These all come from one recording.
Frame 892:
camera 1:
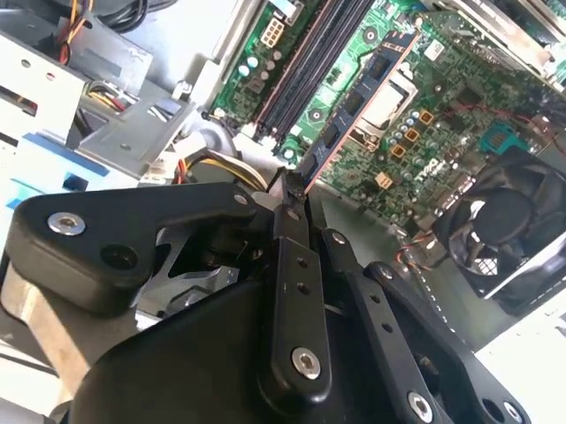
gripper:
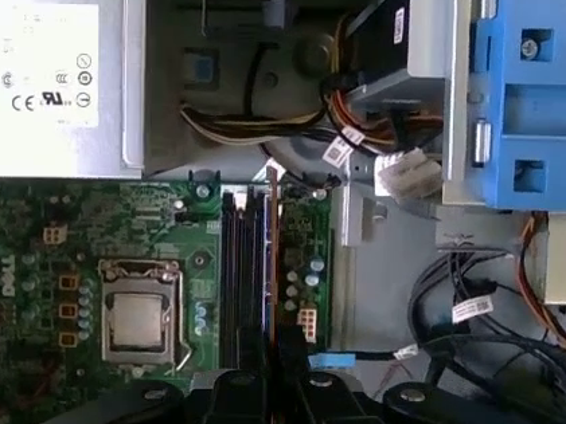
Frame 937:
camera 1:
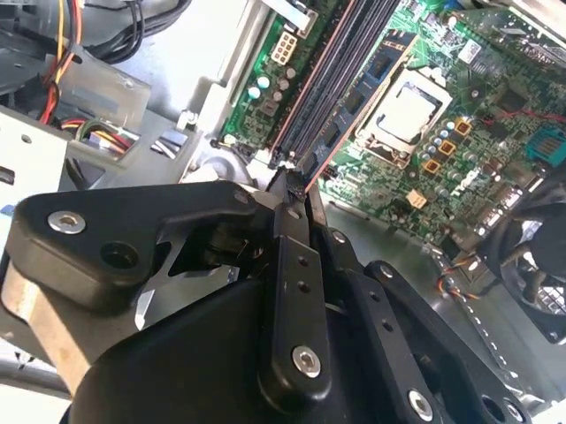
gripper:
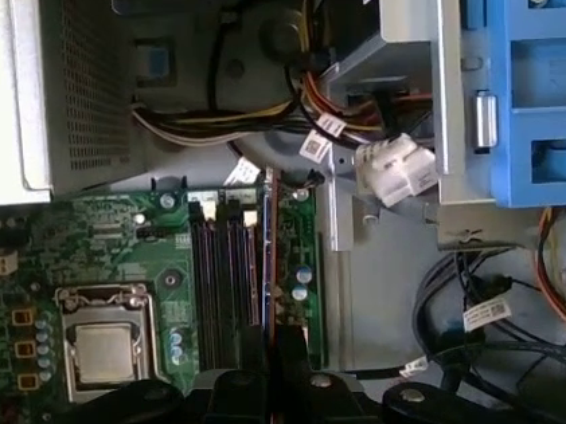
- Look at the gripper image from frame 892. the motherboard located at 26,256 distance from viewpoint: 31.6 centimeters
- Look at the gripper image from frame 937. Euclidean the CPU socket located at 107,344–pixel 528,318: 24.1 centimeters
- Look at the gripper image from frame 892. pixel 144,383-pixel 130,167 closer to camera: pixel 144,383
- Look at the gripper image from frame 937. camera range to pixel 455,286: 32.1 centimeters
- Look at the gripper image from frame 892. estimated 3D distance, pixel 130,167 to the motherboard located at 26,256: 17.5 centimeters
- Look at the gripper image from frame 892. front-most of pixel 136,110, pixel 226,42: pixel 136,110
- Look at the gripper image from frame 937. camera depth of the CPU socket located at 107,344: 28.7 centimeters
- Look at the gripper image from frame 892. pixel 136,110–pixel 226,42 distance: 16.5 centimeters
